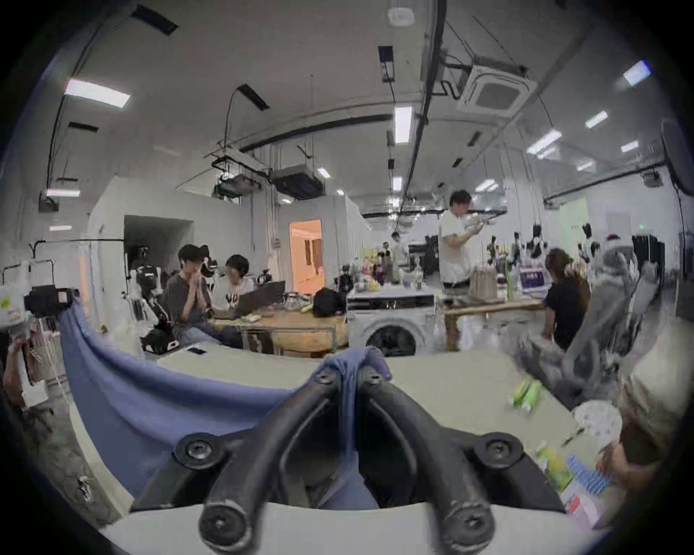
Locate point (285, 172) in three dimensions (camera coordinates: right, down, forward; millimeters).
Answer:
(-1594, -2754, 4755)

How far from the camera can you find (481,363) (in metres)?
0.81

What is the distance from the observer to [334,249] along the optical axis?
20.862 feet

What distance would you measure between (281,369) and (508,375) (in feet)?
3.57

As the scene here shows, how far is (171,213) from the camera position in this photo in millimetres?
3432

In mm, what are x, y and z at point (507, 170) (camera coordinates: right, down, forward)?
(4894, -3278, 4428)

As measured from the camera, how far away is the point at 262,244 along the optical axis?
19.709 feet

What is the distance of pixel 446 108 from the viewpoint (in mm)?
3945

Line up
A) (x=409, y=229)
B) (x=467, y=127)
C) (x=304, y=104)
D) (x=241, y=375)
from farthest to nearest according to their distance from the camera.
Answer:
(x=409, y=229)
(x=467, y=127)
(x=304, y=104)
(x=241, y=375)

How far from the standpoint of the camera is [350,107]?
13.214 ft

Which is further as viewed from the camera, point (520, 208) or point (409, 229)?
point (409, 229)

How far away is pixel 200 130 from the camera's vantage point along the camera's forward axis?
390.2 centimetres

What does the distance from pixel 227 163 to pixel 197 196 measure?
1209mm

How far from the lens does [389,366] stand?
0.94 meters

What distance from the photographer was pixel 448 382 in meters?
0.73

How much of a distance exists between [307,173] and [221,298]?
4338 mm

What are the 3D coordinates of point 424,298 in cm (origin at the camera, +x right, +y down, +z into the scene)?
(49.7, 13.0, 125.4)

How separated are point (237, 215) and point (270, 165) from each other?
1.85m

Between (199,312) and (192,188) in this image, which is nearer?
(199,312)

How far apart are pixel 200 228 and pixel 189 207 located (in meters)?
0.63

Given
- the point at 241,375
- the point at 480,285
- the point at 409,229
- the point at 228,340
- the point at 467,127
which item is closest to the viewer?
the point at 241,375

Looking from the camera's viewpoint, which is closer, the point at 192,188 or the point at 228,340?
the point at 228,340

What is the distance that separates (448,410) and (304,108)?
6195mm
